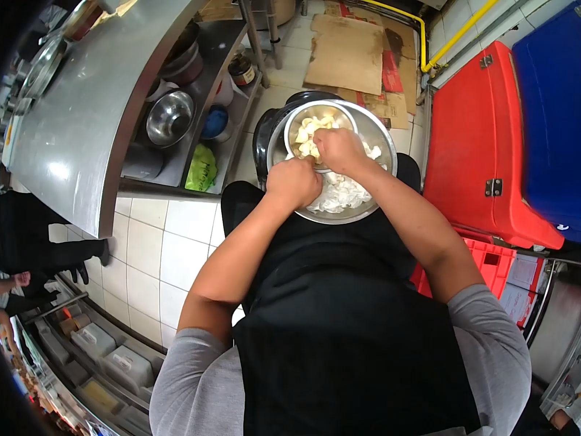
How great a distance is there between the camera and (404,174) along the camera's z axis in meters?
0.602

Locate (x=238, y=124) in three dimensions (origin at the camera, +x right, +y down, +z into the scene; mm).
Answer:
(-232, -399, 894)

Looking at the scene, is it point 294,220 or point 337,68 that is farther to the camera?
point 337,68

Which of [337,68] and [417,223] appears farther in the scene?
[337,68]

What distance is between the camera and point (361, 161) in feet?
1.408

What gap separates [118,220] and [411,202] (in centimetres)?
154.3

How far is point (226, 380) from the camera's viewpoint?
18.3 cm

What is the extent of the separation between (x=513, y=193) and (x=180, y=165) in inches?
35.15

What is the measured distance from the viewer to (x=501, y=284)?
53.4 cm

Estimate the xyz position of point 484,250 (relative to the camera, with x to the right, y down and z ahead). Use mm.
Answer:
(649, 114, 540)

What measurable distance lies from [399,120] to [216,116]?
0.925 metres

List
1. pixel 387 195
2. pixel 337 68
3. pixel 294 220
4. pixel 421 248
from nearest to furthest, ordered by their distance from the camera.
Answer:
1. pixel 421 248
2. pixel 387 195
3. pixel 294 220
4. pixel 337 68

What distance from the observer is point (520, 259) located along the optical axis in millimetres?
899

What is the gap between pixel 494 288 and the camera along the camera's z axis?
54.1 centimetres

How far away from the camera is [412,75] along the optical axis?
0.997 m

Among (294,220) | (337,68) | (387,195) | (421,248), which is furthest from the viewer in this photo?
(337,68)

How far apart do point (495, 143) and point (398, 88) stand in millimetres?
805

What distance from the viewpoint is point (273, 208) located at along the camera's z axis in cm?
40.2

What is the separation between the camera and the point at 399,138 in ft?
3.488

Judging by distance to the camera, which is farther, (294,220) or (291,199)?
(294,220)

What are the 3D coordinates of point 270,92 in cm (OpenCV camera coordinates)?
(-12.5, -66.8, 106.0)

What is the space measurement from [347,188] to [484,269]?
584mm

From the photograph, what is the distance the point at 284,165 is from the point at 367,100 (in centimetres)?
93.1
